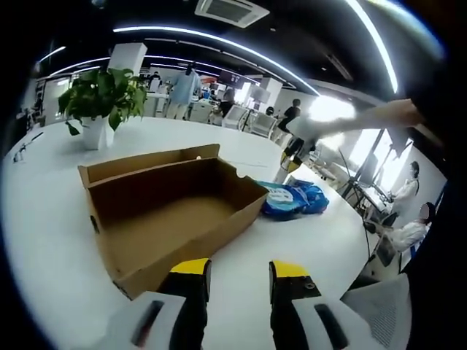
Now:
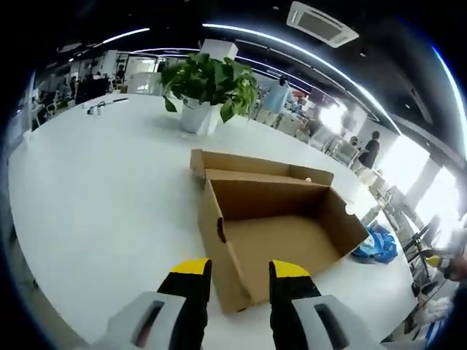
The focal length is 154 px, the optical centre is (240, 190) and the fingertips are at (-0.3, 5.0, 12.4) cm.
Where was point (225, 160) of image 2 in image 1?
[113, 166]
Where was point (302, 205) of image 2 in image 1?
[195, 184]
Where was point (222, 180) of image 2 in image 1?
[100, 184]
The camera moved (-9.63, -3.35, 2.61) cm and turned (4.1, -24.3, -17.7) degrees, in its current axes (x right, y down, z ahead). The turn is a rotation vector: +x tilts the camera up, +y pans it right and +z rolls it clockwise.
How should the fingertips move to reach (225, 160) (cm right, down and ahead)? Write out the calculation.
Match in image 1: (113, 166)
Lens distortion: too large to triangulate
Depth ~ 35.7 cm
Right of the camera = (x - centre x) * depth / focal length = (225 - 240) * 35.7 / 154 = -3.5 cm
Down from the camera = (y - centre y) * depth / focal length = (160 - 190) * 35.7 / 154 = -7.0 cm
From the fingertips = (right, down, depth) - fingertips = (-3.5, -7.0, 35.7) - (-0.3, 5.0, 12.4) = (-3.2, -12.0, 23.3) cm
Between the fingers? no
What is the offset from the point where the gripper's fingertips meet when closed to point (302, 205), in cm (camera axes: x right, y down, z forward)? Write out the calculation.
Match in image 1: (195, 184)
Lens distortion: too large to triangulate
Depth ~ 33.4 cm
Right of the camera ~ 14.2 cm
Down from the camera ~ 3.6 cm
From the fingertips = (right, down, depth) - fingertips = (14.2, 3.6, 33.4) - (-0.3, 5.0, 12.4) = (14.5, -1.4, 21.0) cm
Between the fingers? no
